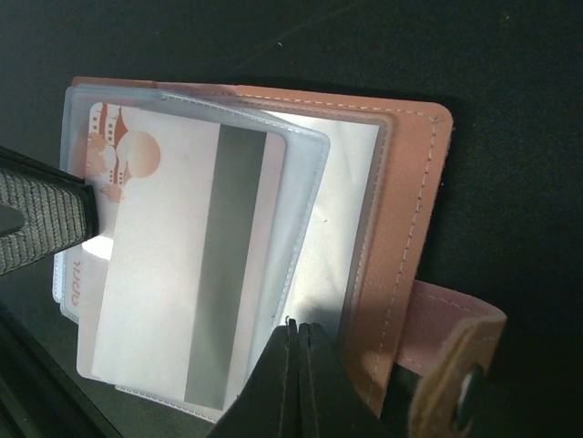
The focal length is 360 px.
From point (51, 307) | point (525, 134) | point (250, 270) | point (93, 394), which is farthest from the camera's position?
point (51, 307)

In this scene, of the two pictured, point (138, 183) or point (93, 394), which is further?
point (93, 394)

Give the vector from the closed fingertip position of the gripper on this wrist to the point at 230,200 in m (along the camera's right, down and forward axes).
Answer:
(-0.018, -0.039, 0.000)

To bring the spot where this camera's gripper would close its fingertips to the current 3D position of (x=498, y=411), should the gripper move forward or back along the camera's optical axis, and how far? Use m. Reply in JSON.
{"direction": "back", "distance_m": 0.018}

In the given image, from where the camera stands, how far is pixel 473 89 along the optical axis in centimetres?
8.1

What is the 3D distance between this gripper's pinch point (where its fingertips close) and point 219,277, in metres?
0.028

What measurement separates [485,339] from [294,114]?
69 mm

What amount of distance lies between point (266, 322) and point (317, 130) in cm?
5.3

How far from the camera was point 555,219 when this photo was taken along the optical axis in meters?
0.073

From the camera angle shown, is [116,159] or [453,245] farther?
[116,159]

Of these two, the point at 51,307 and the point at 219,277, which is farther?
the point at 51,307

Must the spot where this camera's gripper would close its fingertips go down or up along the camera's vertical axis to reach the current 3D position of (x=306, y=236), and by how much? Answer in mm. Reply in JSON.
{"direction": "up", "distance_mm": 29}

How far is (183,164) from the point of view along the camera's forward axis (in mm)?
98

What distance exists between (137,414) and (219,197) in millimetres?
107

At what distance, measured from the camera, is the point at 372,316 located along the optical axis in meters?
0.086

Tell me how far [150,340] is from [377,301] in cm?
6.8

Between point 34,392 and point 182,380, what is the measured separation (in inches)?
5.68

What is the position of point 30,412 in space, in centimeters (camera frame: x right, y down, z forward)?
(-13.8, 10.4, 19.0)

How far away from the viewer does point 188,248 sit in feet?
0.327

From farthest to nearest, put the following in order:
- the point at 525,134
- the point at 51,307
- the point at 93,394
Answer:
the point at 51,307 → the point at 93,394 → the point at 525,134

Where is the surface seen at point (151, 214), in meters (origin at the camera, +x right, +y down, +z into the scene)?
(-0.039, -0.002, 0.102)

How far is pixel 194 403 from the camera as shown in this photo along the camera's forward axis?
0.346 ft

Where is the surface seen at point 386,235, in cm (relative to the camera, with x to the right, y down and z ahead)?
(2.3, 0.4, 8.4)

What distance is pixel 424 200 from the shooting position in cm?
8.1

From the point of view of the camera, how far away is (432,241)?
0.085m

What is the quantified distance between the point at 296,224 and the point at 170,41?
9.4 centimetres

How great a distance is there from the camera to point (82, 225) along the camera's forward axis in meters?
0.099
